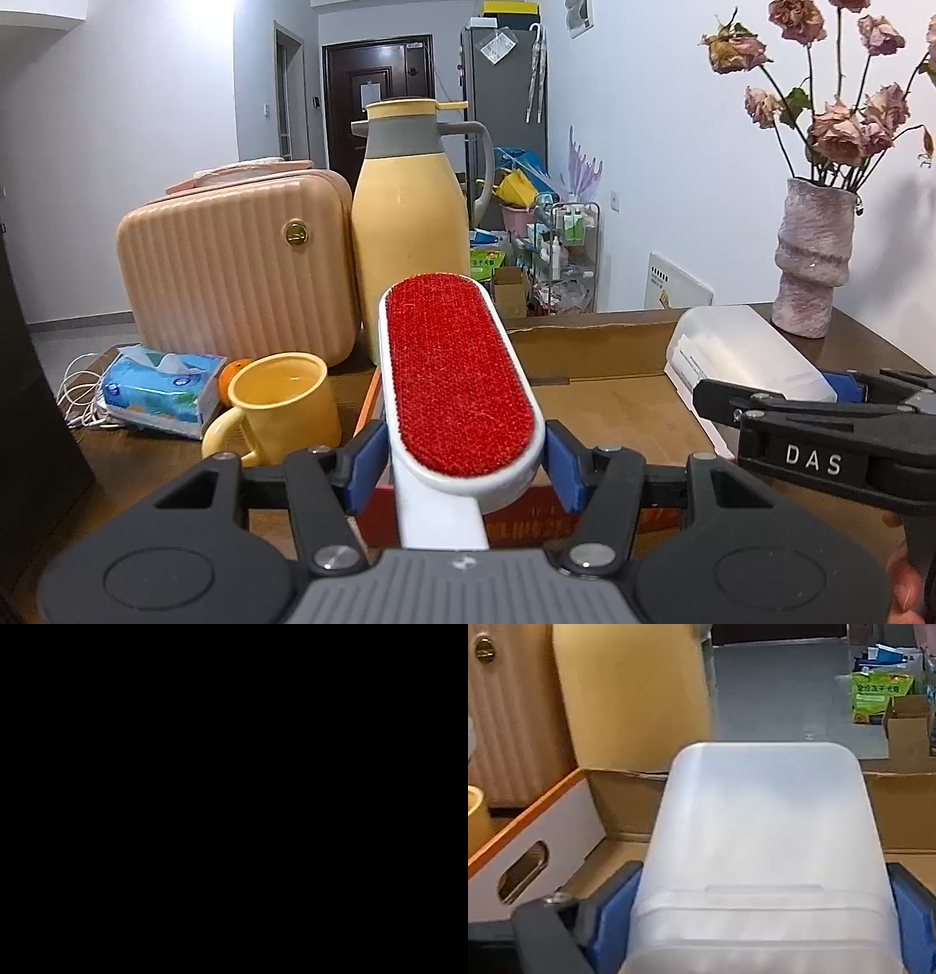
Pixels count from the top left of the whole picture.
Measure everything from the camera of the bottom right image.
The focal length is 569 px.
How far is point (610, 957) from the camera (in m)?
0.097
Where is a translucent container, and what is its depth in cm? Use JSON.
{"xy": [763, 861], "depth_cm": 12.4}
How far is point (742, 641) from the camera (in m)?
4.796
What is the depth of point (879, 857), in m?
0.128
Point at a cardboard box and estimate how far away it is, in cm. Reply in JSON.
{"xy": [923, 811], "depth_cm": 41.2}
